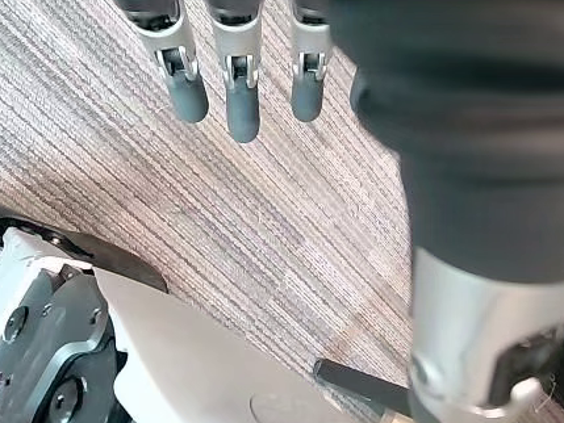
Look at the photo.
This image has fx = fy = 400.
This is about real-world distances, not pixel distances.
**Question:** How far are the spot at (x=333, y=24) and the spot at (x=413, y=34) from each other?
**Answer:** 1.3 centimeters

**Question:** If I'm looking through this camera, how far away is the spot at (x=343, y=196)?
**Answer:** 50.1 centimeters

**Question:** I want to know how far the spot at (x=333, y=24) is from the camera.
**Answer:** 5.6 centimeters

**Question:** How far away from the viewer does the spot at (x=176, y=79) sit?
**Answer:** 14.8 centimeters

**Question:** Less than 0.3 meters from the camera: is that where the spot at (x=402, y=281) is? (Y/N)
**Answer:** N

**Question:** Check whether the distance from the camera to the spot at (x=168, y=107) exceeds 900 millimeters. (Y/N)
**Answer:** N

